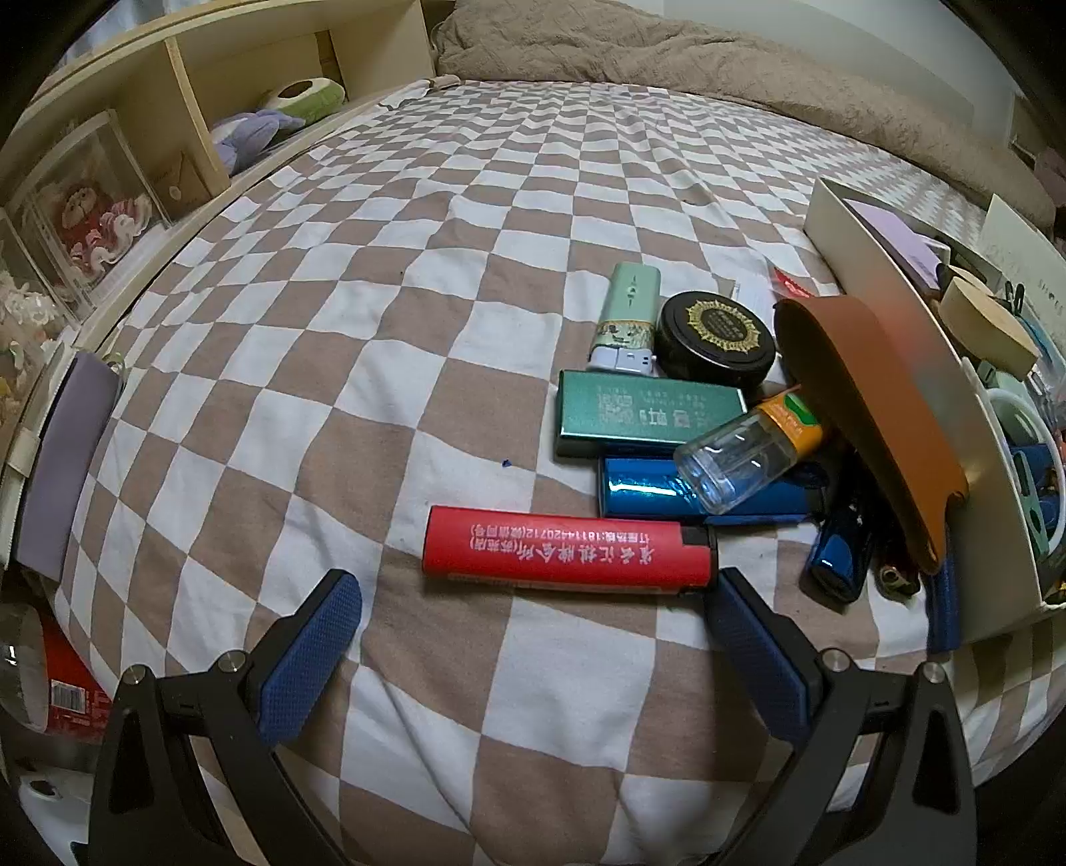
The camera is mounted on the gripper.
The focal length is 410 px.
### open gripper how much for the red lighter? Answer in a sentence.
A gripper closing on the red lighter needs an opening of about 18 millimetres.

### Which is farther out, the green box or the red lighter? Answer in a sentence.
Of the green box and the red lighter, the more distant from the viewpoint is the green box.

